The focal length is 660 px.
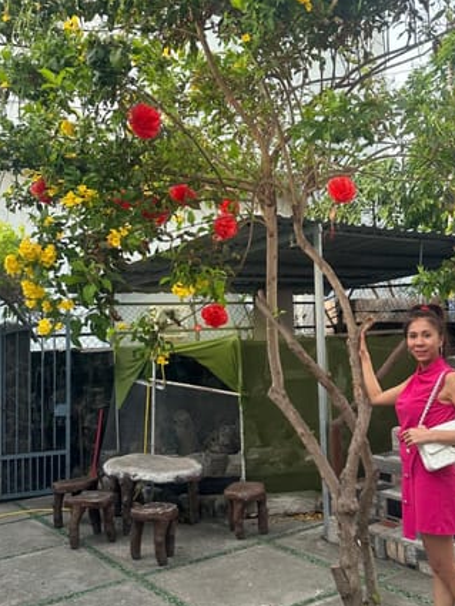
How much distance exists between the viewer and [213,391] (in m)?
7.44

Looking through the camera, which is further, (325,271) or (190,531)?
(190,531)

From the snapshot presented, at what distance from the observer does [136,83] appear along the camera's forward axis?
4320 mm

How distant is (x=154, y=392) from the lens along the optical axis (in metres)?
7.79

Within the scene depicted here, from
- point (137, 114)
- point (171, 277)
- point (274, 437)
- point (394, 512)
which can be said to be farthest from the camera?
point (274, 437)

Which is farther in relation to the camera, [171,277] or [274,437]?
[274,437]

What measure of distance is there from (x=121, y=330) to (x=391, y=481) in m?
2.87

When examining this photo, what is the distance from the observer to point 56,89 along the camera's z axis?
12.6 feet

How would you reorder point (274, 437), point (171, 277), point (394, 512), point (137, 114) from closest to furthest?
point (137, 114), point (171, 277), point (394, 512), point (274, 437)

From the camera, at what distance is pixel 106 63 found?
12.3 ft

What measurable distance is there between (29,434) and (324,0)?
6.31 meters

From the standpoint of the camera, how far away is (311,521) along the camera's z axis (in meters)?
6.52

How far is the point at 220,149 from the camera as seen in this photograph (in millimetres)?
5352

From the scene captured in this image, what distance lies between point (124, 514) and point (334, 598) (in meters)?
2.68

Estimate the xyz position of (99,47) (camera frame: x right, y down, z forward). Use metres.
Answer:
(-0.71, -1.43, 3.72)

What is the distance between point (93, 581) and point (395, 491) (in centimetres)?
260

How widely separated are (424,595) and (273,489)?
110 inches

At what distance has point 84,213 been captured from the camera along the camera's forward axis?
386 centimetres

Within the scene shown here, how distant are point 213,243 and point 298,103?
1.20 metres

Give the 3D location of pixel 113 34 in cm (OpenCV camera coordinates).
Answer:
(-70, -165, 409)

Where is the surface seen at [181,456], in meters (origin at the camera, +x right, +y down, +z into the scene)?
(-0.50, 1.70, 7.33)

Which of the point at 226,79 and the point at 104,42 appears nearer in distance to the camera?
the point at 104,42

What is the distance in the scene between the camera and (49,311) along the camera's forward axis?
3822 mm
